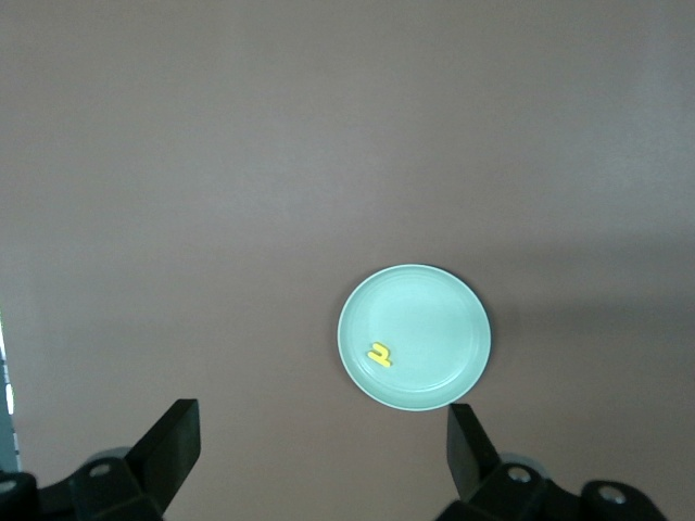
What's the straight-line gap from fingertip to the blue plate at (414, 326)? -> Distance is 41.9 centimeters.
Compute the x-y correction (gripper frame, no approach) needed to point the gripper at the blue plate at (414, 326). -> It's 9.6 centimeters right and 5.6 centimeters down in the gripper's frame.
